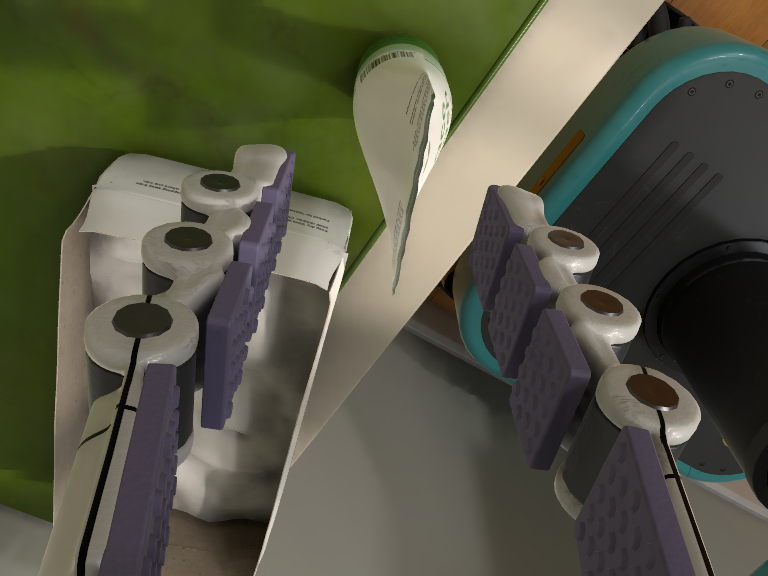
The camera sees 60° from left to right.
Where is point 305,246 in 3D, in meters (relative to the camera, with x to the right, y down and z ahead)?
(-0.034, -0.018, 0.293)

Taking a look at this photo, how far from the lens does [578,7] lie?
29.4cm

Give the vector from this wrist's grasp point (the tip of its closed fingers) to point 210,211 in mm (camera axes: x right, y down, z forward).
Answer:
(-34, -5, -23)

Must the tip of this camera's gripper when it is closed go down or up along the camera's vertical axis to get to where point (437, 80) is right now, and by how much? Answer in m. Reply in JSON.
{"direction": "up", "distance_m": 0.062}

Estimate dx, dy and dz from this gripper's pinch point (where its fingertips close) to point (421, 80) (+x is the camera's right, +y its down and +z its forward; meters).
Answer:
(0.011, -0.052, 0.049)

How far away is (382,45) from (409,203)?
12.5 cm

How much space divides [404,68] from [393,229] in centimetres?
5.5

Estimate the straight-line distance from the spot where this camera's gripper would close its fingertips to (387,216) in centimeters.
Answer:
7.9

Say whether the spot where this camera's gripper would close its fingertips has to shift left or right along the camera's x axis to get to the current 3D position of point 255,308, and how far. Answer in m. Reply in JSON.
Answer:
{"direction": "left", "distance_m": 0.025}

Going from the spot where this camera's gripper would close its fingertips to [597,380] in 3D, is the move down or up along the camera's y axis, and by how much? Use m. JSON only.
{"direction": "down", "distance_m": 0.025}

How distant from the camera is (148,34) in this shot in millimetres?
297

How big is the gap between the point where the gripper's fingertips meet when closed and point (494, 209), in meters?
0.03

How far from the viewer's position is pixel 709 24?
0.86 metres

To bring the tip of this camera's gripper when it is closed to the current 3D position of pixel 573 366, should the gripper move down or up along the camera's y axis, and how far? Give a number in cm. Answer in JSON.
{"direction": "down", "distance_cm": 2.2}

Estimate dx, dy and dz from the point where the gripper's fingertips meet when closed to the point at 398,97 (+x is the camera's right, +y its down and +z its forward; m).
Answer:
(0.004, -0.052, 0.066)

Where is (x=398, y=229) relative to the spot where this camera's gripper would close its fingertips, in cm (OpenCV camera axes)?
(0.4, -0.9, 6.1)

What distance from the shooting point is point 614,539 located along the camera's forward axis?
0.09m

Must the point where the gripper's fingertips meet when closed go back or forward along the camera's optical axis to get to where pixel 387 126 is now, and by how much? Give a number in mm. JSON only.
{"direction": "forward", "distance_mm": 72}

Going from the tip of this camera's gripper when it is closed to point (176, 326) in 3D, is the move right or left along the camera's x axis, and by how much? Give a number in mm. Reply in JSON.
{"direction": "left", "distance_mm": 29}

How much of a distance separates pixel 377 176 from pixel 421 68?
0.04 metres
